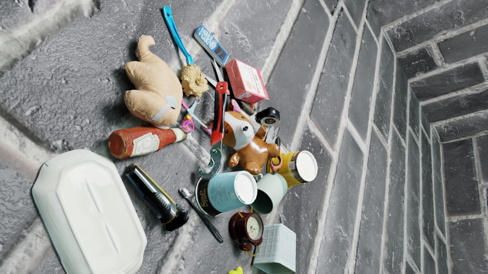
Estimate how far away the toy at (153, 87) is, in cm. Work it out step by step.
Edge pixels: (136, 46), (179, 115)
True size ≈ 17.9 cm
Size in the image = √((179 − 136)² + (115 − 46)²) = 81 px
Focal length ≈ 350 px
Distance from the camera = focal length × true size ÷ size in the image = 350 × 17.9 ÷ 81 = 77.3 cm
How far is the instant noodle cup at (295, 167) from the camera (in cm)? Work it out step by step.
Edge pixels: (277, 171), (317, 171)
True size ≈ 12.3 cm
Size in the image = 317 − 277 = 40 px
Distance from the camera = focal length × true size ÷ size in the image = 350 × 12.3 ÷ 40 = 107.6 cm
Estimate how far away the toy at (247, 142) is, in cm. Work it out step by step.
Edge pixels: (224, 113), (278, 158)
True size ≈ 18.6 cm
Size in the image = √((278 − 224)² + (158 − 113)²) = 70 px
Distance from the camera = focal length × true size ÷ size in the image = 350 × 18.6 ÷ 70 = 93.0 cm
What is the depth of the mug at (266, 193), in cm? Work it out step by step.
Edge pixels: (282, 176), (253, 208)
True size ≈ 12.4 cm
Size in the image = √((282 − 253)² + (208 − 176)²) = 43 px
Distance from the camera = focal length × true size ÷ size in the image = 350 × 12.4 ÷ 43 = 100.9 cm
